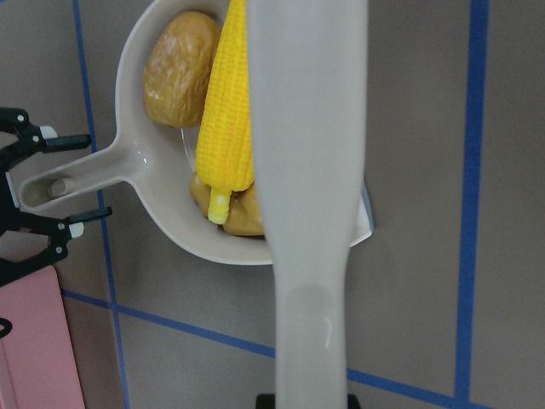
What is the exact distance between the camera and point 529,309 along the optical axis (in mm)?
245

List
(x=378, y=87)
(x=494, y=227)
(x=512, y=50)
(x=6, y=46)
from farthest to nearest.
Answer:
(x=6, y=46) → (x=378, y=87) → (x=494, y=227) → (x=512, y=50)

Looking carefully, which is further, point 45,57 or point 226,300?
point 45,57

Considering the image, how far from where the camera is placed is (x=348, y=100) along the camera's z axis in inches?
4.39

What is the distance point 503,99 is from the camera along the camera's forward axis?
9.15 inches

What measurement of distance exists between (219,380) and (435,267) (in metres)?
0.257

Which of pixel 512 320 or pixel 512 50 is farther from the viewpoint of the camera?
pixel 512 320

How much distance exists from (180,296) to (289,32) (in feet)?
1.174

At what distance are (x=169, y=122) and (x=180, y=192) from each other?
2.41 inches

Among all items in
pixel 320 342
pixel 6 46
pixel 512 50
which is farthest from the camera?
pixel 6 46

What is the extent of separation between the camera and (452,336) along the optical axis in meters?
0.273

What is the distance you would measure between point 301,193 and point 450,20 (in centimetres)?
19.4

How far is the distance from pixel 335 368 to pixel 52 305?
53.0 centimetres

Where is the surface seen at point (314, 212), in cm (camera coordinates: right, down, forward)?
(1.2, 0.3, 11.3)

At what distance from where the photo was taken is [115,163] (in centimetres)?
32.9

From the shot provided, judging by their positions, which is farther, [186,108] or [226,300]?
[226,300]

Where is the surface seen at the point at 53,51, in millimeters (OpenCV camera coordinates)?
(-258, -178, 460)

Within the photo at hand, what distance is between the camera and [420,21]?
9.78 inches

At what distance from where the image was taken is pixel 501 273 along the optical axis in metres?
0.250

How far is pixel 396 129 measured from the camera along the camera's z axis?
0.880 feet

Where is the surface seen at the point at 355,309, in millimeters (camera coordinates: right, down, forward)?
(64, 84, 310)

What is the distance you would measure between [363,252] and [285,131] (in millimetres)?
205

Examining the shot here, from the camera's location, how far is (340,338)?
0.395 ft
